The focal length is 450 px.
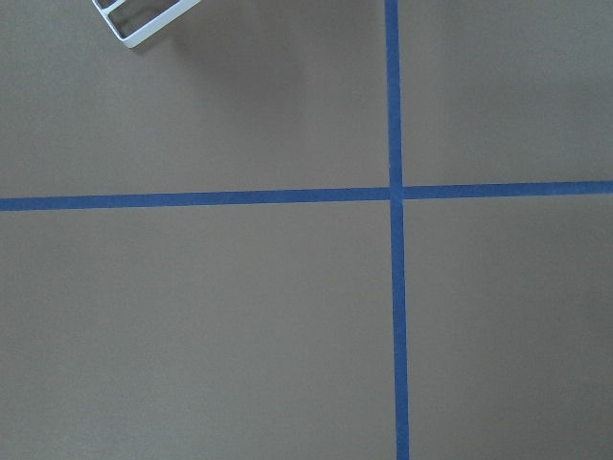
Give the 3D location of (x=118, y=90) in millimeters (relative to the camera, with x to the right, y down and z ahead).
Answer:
(-147, -111, 347)

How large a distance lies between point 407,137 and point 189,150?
0.556ft

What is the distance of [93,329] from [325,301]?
0.18 metres

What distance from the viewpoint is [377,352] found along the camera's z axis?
1.140 ft

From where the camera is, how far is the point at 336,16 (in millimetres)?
342

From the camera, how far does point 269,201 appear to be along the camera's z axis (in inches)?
13.65

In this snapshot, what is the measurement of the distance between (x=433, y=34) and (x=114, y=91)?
251 mm

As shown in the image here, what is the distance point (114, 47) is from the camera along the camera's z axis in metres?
0.35

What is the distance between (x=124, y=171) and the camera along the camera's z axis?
1.144 ft

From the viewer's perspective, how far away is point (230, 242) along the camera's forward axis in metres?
0.35

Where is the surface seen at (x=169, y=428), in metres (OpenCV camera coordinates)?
(-0.109, 0.156, 0.353)

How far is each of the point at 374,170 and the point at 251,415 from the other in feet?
0.71

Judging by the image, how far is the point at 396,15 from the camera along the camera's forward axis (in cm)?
34.1

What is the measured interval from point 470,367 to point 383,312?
3.14 inches

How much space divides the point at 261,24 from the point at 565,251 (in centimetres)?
29.3

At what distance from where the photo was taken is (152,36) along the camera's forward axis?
1.134ft

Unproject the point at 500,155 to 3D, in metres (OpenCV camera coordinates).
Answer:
(0.148, -0.059, 0.342)

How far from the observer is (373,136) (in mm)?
344
